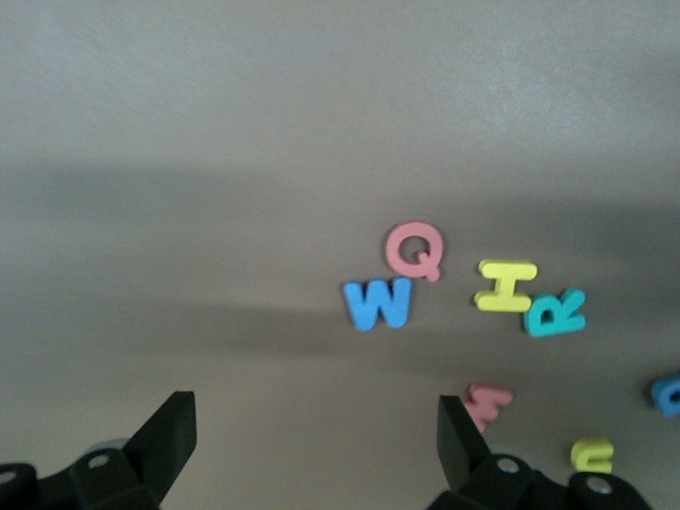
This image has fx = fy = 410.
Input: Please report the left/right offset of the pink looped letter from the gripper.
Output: 5.9 centimeters to the right.
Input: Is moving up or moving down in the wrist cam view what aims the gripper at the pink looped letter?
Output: Up.
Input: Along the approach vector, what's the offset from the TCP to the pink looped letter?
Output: 7.9 centimeters.
